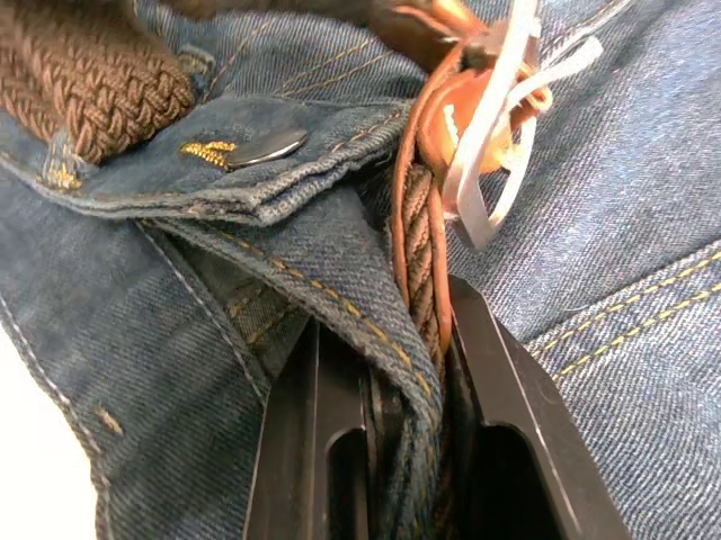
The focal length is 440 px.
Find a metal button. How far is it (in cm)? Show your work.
Location: (272, 146)
Edges: (225, 160), (306, 136)
Span in pixels = √((306 − 225)² + (160 − 136)²) = 84 px
True span ≈ 1.8 cm
Distance = focal length × true span / span in pixels = 440 × 1.8 / 84 = 9.4 cm
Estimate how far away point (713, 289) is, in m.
0.094
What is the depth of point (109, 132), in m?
0.109
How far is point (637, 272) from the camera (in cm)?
9.7
